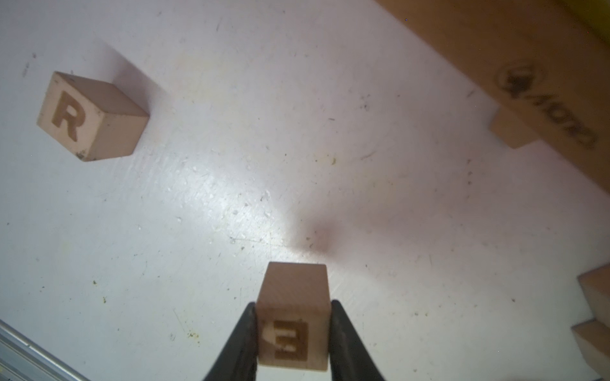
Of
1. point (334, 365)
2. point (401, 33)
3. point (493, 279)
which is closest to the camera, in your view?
point (334, 365)

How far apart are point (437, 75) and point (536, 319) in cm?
15.2

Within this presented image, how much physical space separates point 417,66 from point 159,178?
0.533 ft

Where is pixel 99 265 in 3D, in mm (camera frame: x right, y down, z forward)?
(-157, 53, 158)

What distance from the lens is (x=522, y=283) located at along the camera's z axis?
13.5cm

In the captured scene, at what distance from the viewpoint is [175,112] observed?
12.6cm

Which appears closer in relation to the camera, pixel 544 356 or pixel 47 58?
pixel 47 58

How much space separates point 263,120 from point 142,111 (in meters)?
0.074

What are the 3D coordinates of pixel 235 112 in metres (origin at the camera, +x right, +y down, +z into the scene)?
(-0.041, -0.042, 0.124)

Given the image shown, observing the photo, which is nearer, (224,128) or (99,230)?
(224,128)

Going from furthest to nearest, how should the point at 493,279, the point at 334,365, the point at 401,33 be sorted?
the point at 493,279 > the point at 401,33 > the point at 334,365

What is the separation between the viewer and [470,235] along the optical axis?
0.130 m

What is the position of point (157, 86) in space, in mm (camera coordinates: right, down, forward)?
(-87, -57, 124)

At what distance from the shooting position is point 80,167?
5.52 inches

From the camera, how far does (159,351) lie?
0.570ft

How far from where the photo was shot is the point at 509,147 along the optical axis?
0.118 m

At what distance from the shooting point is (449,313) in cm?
14.4

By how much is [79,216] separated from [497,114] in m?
0.267

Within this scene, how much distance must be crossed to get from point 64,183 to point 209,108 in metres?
0.121

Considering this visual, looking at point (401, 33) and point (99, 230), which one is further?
point (99, 230)

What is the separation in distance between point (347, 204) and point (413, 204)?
0.038 m

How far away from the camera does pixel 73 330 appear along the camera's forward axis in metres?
0.177

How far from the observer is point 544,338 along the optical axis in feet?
0.467
